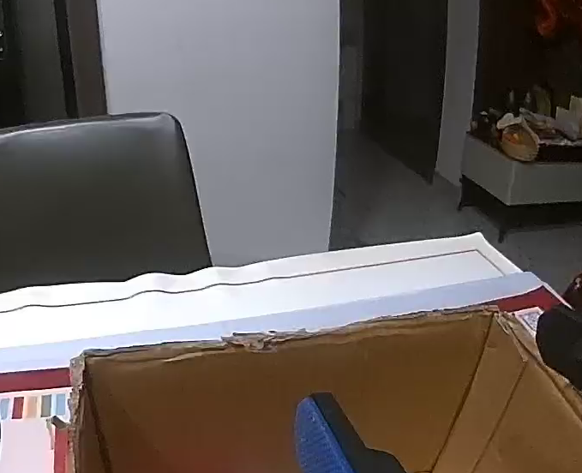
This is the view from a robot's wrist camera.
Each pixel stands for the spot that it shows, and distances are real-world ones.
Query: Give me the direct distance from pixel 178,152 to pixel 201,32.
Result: Roughly 0.51 m.
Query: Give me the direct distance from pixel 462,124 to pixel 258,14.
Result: Roughly 1.63 m.
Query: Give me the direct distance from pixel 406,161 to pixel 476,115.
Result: Roughly 0.76 m.
